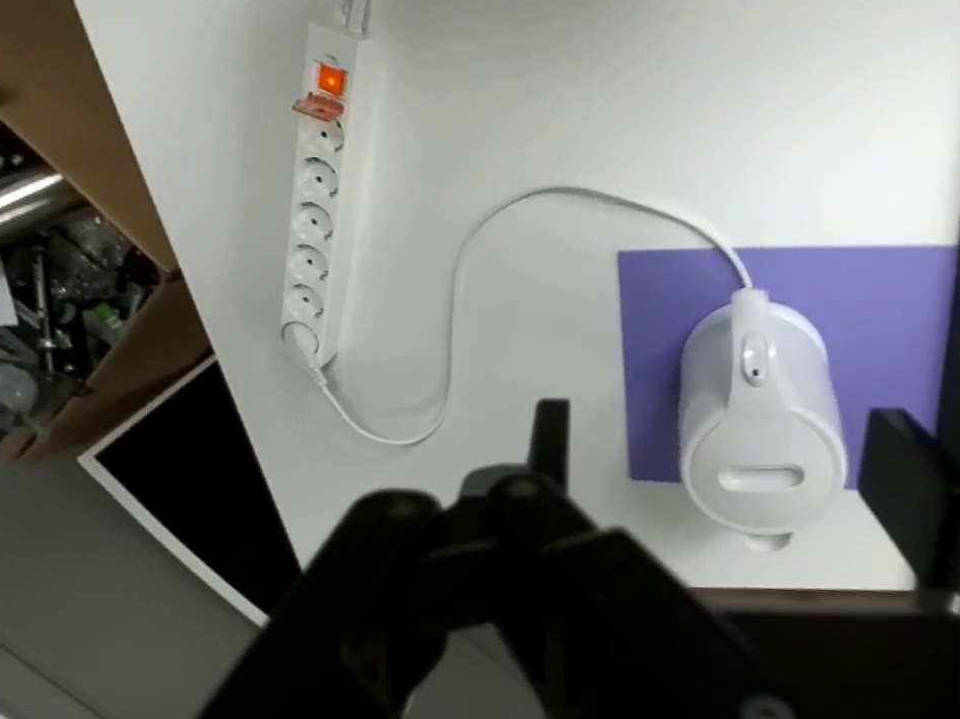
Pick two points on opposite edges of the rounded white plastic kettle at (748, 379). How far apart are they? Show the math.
Physical size: about 20.8 cm
Endpoints: (733, 294), (776, 537)
Apparent size = sqrt((776 - 733)^2 + (537 - 294)^2) = 247 px
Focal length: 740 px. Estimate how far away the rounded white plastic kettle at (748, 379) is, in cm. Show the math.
Distance = focal length * physical size / apparent size = 740 * 20.8 / 247 = 62.3 cm
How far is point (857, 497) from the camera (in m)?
0.758
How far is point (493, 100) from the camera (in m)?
0.638
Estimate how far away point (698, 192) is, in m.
0.643
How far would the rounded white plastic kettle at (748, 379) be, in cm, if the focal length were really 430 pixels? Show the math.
Distance = focal length * physical size / apparent size = 430 * 20.8 / 247 = 36.2 cm
